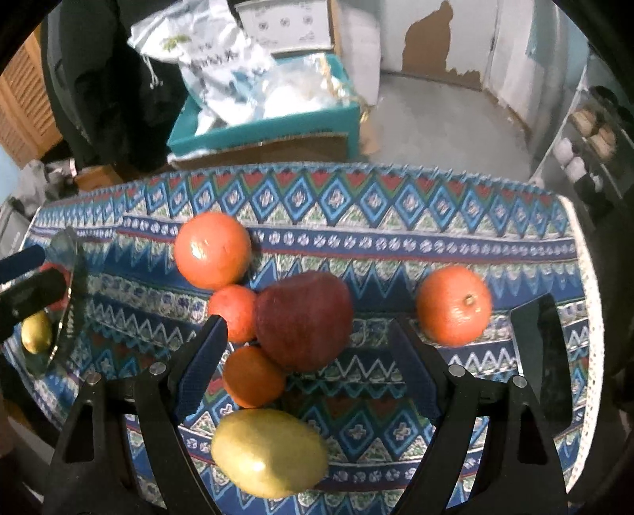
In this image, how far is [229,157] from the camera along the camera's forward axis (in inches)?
15.86

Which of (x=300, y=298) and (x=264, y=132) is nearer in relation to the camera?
(x=300, y=298)

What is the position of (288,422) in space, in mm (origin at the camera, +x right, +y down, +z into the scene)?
(-11, 104, 129)

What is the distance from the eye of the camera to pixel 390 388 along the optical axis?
0.550 feet

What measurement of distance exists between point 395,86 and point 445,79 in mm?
424

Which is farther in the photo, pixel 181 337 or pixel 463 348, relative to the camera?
pixel 181 337

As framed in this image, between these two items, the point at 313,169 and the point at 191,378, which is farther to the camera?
the point at 313,169

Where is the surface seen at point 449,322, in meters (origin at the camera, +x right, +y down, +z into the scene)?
(0.098, 0.045, 0.143)

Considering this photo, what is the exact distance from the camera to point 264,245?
22.9cm

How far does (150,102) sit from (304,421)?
69.6 cm

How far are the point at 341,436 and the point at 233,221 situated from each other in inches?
7.64

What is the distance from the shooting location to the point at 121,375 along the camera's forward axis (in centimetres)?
16.9

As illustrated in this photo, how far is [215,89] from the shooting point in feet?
1.21

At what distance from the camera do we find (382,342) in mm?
186

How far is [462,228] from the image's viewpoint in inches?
8.08

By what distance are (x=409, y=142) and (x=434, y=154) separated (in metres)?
0.11

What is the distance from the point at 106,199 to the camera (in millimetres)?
291

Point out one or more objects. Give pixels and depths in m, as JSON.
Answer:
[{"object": "large orange", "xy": [212, 250], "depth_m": 0.176}, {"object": "small orange", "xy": [234, 313], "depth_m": 0.167}, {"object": "dark red apple", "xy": [305, 319], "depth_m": 0.137}, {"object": "yellow mango", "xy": [270, 452], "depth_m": 0.107}]
